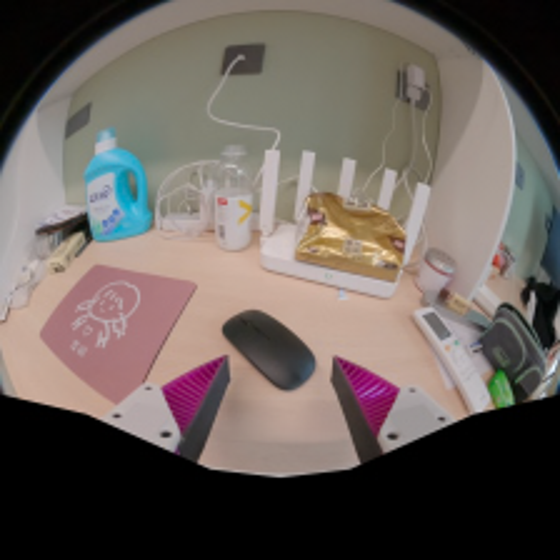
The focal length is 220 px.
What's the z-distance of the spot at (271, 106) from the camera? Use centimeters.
33.9 centimeters
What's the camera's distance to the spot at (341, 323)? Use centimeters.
27.3 centimeters
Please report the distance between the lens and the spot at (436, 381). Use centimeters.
19.7 centimeters
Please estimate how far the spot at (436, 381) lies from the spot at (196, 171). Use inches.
23.1 inches
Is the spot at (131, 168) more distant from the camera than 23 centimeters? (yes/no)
yes
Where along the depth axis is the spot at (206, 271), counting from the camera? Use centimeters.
33.9 centimeters
